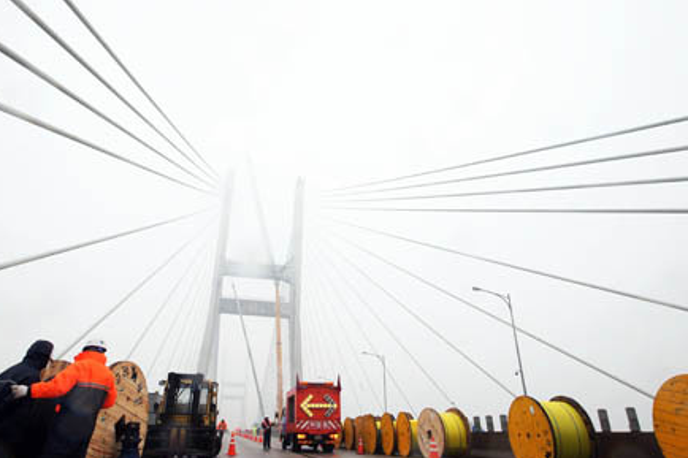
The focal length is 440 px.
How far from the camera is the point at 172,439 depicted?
12746mm

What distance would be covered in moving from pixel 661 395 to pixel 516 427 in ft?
11.6

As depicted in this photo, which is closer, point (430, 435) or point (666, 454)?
point (666, 454)

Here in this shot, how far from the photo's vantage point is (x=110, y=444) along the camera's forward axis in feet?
16.5

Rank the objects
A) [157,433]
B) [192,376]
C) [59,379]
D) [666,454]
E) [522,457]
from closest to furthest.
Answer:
[59,379], [666,454], [522,457], [157,433], [192,376]

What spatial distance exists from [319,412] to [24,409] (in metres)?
17.9

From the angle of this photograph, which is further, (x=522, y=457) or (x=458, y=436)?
(x=458, y=436)

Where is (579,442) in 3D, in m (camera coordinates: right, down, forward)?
(4.42, 4.10, 8.88)

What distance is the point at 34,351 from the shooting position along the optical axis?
439 centimetres

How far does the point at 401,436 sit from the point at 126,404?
516 inches

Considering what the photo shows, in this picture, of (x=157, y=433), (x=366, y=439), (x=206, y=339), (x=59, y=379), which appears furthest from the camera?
(x=206, y=339)

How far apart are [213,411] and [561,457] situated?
10.8 m

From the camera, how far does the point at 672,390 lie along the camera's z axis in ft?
21.5

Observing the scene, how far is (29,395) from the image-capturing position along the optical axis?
4.04 metres

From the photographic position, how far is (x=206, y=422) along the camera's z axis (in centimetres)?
1441

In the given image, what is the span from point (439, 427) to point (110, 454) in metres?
10.3

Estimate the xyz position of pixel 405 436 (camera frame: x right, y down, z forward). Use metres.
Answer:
(2.09, 7.53, 16.15)

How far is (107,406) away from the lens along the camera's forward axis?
14.4 feet

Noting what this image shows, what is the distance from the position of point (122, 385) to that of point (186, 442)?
9.08 meters

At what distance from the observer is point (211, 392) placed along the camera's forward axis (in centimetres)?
1498

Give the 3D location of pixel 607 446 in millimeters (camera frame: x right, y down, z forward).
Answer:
(5105, 4279, 9193)

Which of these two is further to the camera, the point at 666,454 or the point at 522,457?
the point at 522,457

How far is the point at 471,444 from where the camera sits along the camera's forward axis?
13.9m
